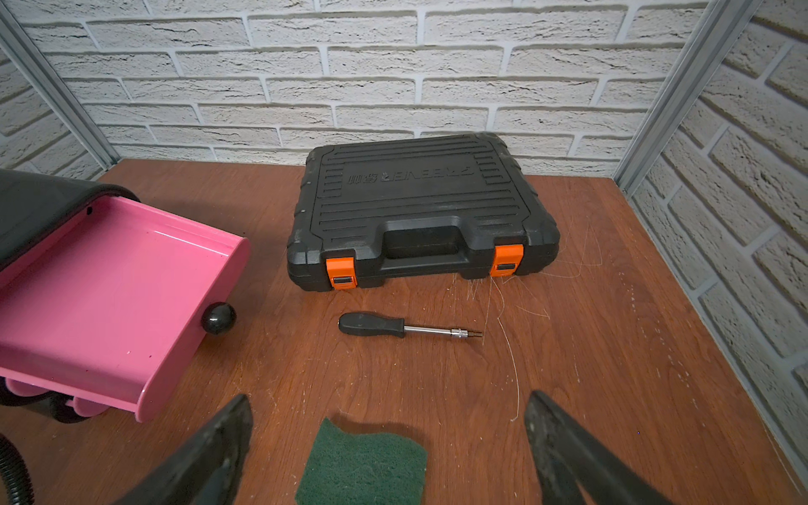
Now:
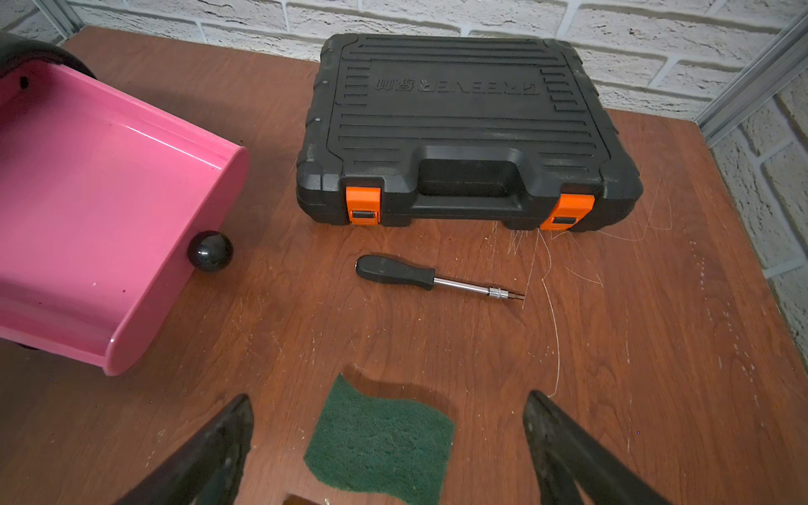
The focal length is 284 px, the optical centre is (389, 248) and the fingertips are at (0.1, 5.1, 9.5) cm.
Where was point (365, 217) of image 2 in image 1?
[344, 282]
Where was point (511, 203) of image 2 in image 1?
[460, 257]
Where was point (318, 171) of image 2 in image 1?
[303, 249]
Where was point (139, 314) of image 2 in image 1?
[163, 370]
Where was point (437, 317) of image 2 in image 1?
[410, 361]
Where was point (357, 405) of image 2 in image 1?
[341, 442]
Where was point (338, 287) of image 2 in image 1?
[324, 343]
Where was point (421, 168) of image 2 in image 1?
[385, 239]
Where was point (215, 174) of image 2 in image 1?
[223, 260]
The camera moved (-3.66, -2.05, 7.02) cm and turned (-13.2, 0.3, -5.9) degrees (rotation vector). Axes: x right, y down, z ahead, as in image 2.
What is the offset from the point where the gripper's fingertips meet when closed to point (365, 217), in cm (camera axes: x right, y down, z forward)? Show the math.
Same point in image 1: (344, 282)
Lens distortion: small
Without the rotation = (344, 282) rotated by (13.2, -0.3, 5.9) degrees = (343, 211)
Parallax in x = 343 - 365 = -22 px
Pixels from centre = 343 - 389 = -46 px
Depth = (focal length × move right - pixels from centre × move ahead) / parallax = (284 × (-3.66) - (-46) × 7.02) / (-22) = (-1039.44 - (-322.92)) / (-22) = -716.52 / (-22) = 32.6 cm
Right of the camera ≈ -2.8 cm
Down from the camera ≈ -3.2 cm
From the fingertips = (right, down, depth) - fingertips = (-2.8, -3.2, 32.6) - (0.1, 5.1, 9.5) = (-2.9, -8.3, 23.1) cm
Is that point where the fingertips would close? no
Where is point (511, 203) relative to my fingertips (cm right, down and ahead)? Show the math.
Same point in image 1: (460, 257)
Lens distortion: small
Without the rotation = (460, 257) rotated by (13.2, -0.3, 5.9) degrees = (462, 198)
Parallax in x = 462 - 511 = -49 px
Pixels from centre = 462 - 389 = 73 px
Depth = (focal length × move right - pixels from centre × move ahead) / parallax = (284 × (-3.66) - 73 × 7.02) / (-49) = (-1039.44 - 512.46) / (-49) = -1551.9 / (-49) = 31.7 cm
Right of the camera ≈ 13.6 cm
Down from the camera ≈ -4.7 cm
From the fingertips = (right, down, depth) - fingertips = (13.6, -4.7, 31.7) - (0.1, 5.1, 9.5) = (13.5, -9.8, 22.2) cm
Is that point where the fingertips would close? no
